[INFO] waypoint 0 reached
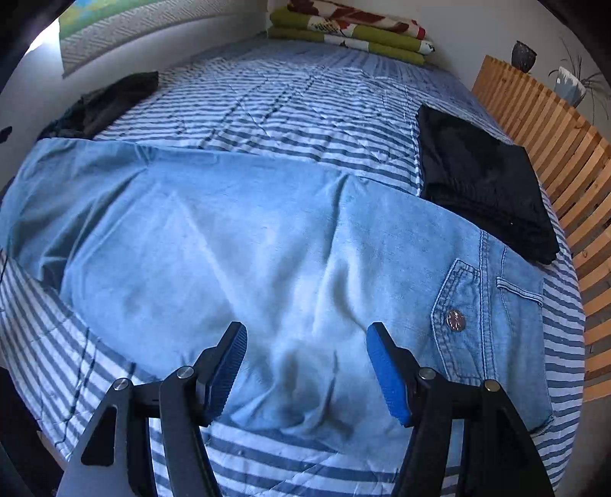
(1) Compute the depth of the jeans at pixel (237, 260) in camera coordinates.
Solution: Roughly 17.3 cm from the viewpoint.
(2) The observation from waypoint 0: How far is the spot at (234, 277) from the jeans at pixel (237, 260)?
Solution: Around 1.3 cm, point to point.
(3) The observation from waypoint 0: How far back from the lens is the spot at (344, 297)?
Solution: Close to 16.0 cm.
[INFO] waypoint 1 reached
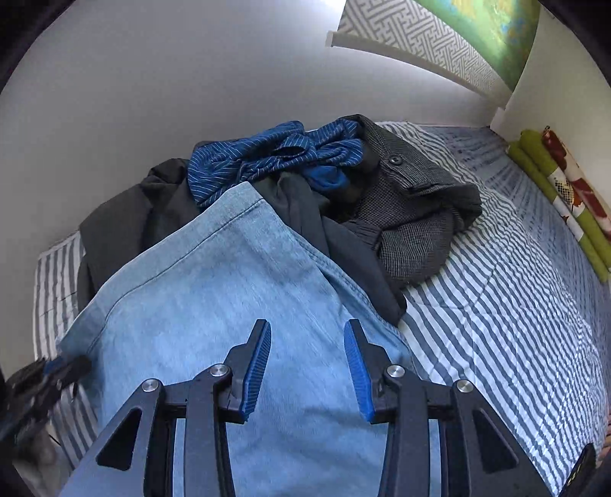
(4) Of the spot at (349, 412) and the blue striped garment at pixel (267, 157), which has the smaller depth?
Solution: the spot at (349, 412)
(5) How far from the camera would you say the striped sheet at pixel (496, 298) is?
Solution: I'd say 25.5 cm.
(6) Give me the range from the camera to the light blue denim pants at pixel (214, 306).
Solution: Depth: 14.4 cm.
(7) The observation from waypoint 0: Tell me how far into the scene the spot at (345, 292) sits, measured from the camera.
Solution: Roughly 16.1 cm from the viewpoint.
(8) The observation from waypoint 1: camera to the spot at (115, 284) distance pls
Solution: Its depth is about 14.3 cm.
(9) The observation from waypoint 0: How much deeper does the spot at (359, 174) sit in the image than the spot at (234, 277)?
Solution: The gap is 7.7 cm.
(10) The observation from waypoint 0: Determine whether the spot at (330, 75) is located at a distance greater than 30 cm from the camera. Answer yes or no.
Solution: Yes
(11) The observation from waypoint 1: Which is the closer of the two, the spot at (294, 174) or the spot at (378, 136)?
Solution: The spot at (294, 174) is in front.
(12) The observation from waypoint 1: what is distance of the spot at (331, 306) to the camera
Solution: Roughly 15.3 cm from the viewpoint.
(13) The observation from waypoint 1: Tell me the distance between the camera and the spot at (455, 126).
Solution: Roughly 71.4 cm from the viewpoint.
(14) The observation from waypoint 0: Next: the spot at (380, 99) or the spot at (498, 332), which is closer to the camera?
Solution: the spot at (498, 332)
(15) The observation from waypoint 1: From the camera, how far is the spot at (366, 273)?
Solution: Roughly 17.8 cm.
